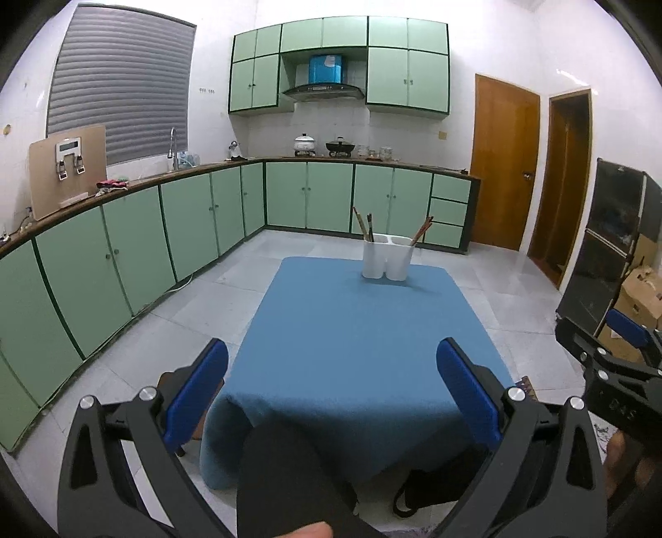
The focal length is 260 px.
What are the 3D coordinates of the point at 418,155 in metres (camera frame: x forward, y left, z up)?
(2.501, -0.954, 1.278)

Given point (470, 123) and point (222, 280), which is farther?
point (470, 123)

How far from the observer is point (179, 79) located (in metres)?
1.48

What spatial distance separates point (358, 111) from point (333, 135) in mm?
408

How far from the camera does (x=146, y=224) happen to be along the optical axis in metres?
1.19

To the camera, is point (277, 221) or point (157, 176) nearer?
point (157, 176)

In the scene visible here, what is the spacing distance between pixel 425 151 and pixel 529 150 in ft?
4.46

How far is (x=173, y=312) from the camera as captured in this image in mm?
1341

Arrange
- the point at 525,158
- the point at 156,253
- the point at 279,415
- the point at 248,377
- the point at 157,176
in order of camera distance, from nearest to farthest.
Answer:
the point at 279,415 < the point at 248,377 < the point at 156,253 < the point at 157,176 < the point at 525,158

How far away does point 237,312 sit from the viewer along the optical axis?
1407 millimetres

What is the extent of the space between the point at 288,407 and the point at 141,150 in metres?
2.13

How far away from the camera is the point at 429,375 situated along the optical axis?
44.2 cm

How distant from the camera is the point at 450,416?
367 millimetres

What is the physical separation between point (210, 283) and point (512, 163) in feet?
10.85

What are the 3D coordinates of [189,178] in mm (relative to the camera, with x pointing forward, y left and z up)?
(1458, 976, 629)

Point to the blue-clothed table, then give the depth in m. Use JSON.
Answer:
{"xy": [355, 331], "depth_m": 0.564}

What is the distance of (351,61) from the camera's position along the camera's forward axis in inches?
85.02

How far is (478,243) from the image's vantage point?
2.69 m

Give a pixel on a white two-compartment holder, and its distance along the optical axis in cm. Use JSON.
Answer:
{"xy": [387, 255], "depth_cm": 74.6}
